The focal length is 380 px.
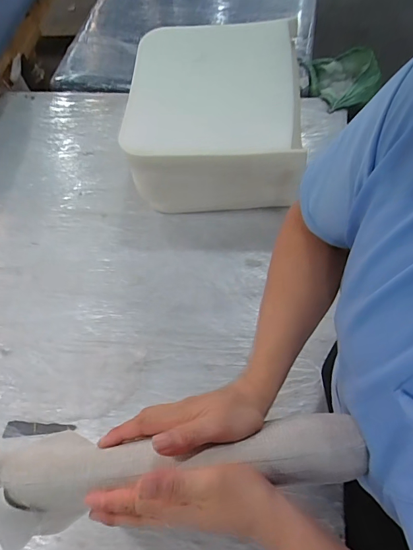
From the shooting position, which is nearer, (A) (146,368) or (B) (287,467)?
(B) (287,467)

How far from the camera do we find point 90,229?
1.061 meters

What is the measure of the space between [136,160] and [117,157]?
0.324 m

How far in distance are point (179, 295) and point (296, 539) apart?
663 mm

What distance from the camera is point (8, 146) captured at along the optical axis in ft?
4.009

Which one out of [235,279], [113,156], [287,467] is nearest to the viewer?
[287,467]

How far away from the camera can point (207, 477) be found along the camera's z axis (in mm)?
326

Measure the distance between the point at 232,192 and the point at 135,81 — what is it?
399 mm

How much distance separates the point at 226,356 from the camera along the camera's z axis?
0.852 meters

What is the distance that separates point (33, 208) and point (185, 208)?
1.490 ft

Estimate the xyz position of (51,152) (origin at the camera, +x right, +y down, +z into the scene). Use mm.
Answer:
(-484, -385, 1195)

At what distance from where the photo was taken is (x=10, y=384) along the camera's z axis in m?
0.869

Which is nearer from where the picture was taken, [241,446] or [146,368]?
[241,446]

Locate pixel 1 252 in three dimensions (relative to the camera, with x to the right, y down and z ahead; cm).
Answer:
(-56.7, -6.3, 105.6)

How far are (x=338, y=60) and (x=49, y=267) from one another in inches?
42.88

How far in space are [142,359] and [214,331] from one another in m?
0.177

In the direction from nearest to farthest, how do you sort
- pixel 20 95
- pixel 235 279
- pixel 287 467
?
1. pixel 287 467
2. pixel 235 279
3. pixel 20 95

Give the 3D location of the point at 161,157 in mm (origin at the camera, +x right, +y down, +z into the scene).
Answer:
(-102, -266, 861)

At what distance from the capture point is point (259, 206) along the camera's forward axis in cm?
100.1

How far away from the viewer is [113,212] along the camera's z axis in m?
1.076

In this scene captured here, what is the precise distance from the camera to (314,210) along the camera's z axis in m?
0.415

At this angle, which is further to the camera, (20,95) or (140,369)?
(20,95)

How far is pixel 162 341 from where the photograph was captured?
0.885 meters
